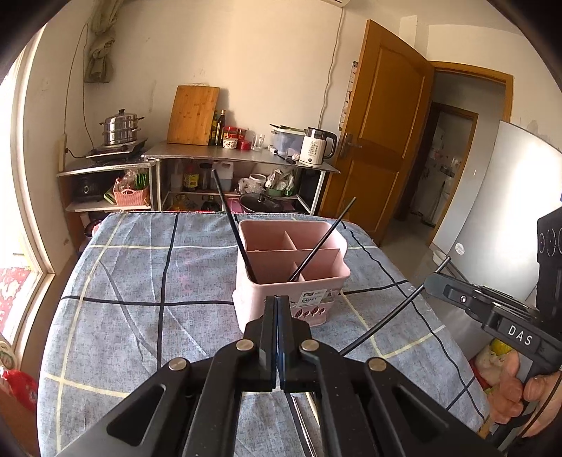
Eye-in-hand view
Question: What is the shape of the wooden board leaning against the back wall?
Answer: Rectangular

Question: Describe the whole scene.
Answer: A table covered with a grey-blue checked cloth stands in a kitchen, with a pink divided basket and several dark sticks on it. Behind it, a metal counter along the wall holds cookware, jars and a kettle, and a brown door stands open on the right. Black gripper parts show at the bottom, and a hand and a dark device are at the right edge.

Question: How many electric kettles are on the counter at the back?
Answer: One

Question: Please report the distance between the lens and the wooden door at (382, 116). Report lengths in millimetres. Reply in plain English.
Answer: In camera coordinates, the wooden door at (382, 116) has a depth of 1236 millimeters.

